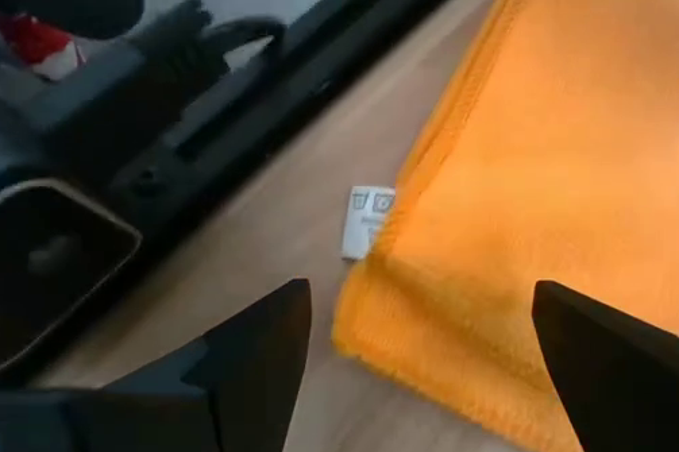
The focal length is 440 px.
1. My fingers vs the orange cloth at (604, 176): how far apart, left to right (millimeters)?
Right: 62 mm.
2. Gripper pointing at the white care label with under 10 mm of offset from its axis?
No.
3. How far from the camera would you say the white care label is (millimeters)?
Around 127 mm.
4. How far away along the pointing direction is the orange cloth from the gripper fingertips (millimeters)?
Around 40 mm.
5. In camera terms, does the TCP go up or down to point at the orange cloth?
Up.
